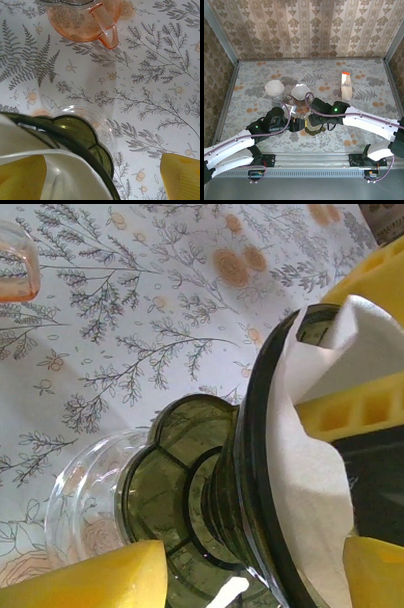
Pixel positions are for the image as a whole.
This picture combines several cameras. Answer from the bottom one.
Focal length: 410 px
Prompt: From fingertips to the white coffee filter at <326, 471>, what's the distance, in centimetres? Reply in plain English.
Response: Straight-line range from the fingertips to the white coffee filter at <326, 471>: 3 centimetres.

